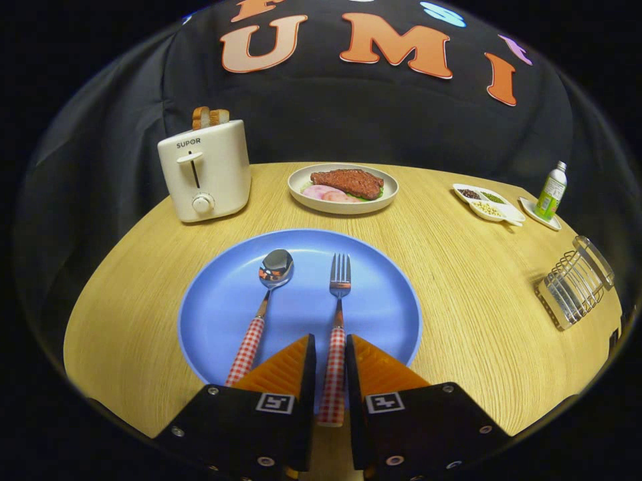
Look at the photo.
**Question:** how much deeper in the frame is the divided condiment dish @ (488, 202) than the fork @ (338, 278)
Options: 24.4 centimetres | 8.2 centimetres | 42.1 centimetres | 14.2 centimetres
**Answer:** 14.2 centimetres

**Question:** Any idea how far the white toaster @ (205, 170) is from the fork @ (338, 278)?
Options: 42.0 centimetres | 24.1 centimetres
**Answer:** 24.1 centimetres

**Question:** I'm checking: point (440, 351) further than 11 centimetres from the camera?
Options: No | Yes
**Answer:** Yes

